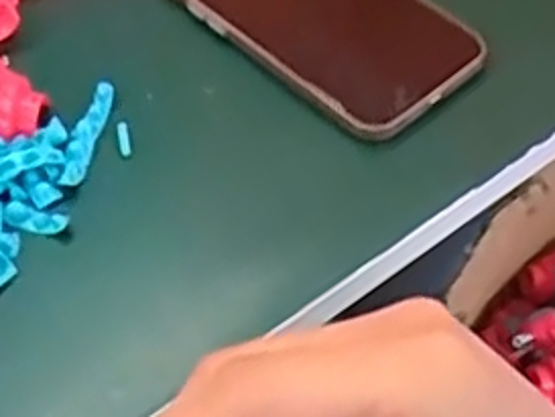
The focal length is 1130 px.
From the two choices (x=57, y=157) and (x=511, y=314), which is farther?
(x=511, y=314)

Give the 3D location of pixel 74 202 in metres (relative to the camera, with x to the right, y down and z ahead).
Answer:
(-0.085, -0.002, 0.474)

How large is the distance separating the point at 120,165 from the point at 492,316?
0.477 m

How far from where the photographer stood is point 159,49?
1.729ft

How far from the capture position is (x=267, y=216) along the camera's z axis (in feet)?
1.586

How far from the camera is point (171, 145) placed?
0.494 meters

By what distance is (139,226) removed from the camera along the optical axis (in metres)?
0.475

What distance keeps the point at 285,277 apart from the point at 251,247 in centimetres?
2.0

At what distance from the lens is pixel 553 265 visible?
0.879m

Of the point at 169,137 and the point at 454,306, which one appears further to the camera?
the point at 454,306

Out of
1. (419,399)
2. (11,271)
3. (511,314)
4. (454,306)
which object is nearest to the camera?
(419,399)

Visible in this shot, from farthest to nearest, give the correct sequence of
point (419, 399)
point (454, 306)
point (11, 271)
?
point (454, 306), point (11, 271), point (419, 399)

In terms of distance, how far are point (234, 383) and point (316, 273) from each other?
0.810 ft

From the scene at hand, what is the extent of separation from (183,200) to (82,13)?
0.118m

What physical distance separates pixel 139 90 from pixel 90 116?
0.027 meters

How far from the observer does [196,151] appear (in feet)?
1.616

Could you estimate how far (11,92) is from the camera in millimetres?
490

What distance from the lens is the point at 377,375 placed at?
229 mm

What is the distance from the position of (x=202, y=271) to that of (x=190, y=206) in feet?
0.096

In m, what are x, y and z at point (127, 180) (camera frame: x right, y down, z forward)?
(-0.064, -0.012, 0.482)

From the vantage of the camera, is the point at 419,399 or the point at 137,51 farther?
the point at 137,51

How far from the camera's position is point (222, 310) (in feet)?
1.542

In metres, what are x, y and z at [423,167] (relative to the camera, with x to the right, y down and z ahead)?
(0.063, -0.017, 0.491)
